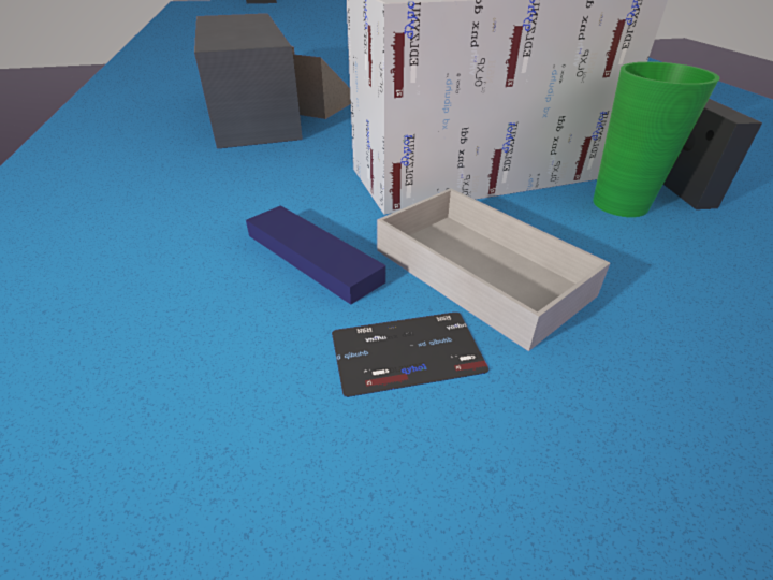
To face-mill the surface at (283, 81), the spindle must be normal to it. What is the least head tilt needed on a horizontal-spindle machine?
Approx. 0 degrees.

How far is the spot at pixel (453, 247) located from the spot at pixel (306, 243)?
Approx. 11.5 cm.

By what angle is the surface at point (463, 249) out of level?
Approx. 0 degrees.

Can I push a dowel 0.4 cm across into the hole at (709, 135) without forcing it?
Yes.

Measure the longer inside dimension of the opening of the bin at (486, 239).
Approx. 13.8 cm.

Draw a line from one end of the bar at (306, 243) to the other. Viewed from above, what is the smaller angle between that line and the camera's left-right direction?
Approx. 44 degrees.

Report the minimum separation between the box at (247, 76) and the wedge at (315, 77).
Approx. 0.9 cm.

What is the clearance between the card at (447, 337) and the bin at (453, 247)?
Approx. 0.7 cm.

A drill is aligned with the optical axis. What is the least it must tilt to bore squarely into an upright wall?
Approx. 39 degrees.

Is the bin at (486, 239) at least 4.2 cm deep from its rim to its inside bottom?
No.

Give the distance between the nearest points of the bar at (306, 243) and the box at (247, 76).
Approx. 18.5 cm.

